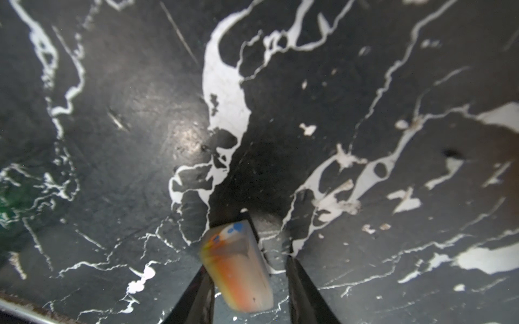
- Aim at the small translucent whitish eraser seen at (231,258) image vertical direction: up
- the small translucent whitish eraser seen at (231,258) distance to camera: 7.4 cm
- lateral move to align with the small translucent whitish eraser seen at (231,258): left 0.9 cm
